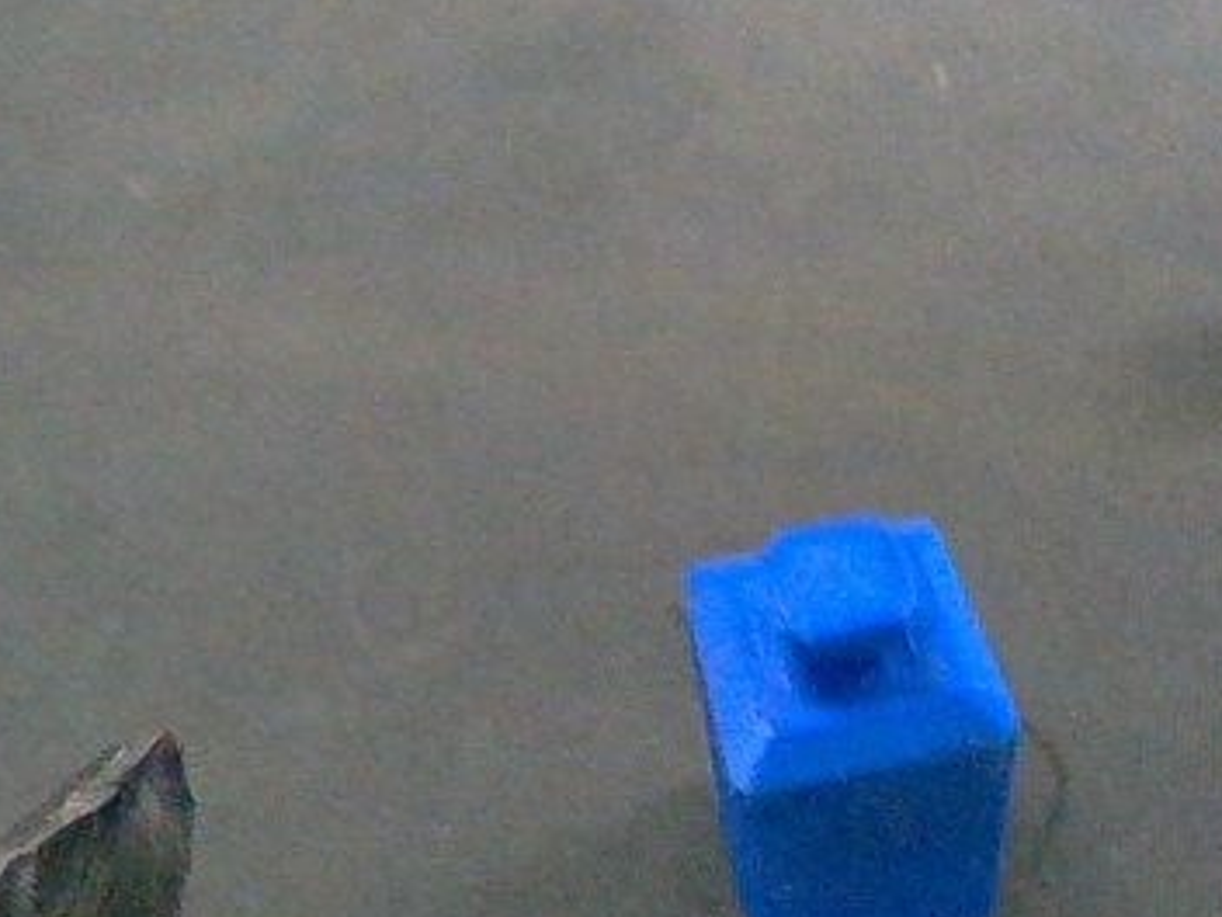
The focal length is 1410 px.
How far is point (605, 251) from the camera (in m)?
0.433
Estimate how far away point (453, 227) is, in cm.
45.3
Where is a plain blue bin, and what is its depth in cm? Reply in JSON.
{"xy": [862, 731], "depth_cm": 21.1}
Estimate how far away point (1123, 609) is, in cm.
30.9
